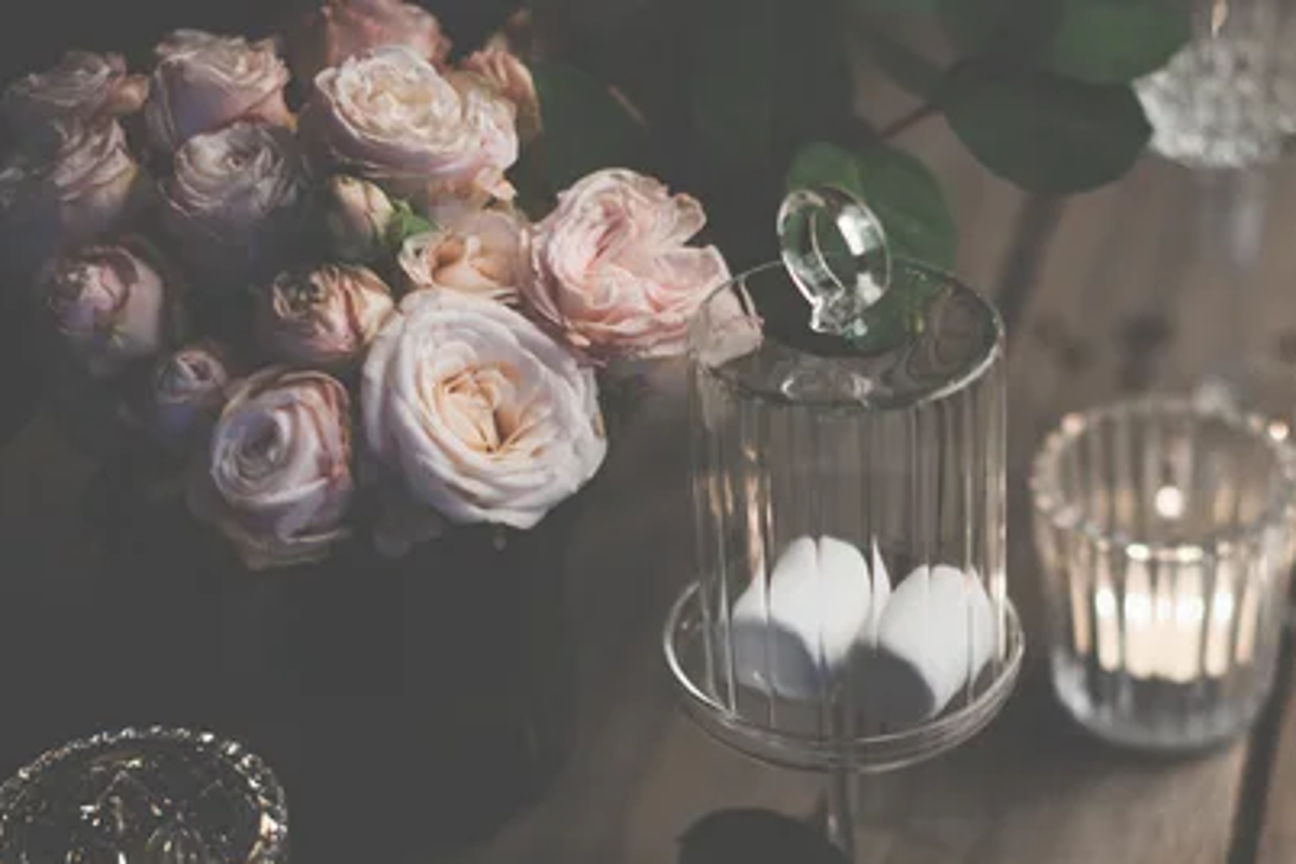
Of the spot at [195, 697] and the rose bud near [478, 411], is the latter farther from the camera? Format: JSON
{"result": false}
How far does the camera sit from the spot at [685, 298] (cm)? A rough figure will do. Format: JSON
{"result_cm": 79}
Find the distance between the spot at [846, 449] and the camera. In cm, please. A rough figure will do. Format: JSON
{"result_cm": 79}
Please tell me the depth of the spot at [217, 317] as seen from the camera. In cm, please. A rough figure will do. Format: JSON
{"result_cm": 79}
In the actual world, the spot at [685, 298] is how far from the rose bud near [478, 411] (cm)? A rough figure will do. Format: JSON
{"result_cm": 5}
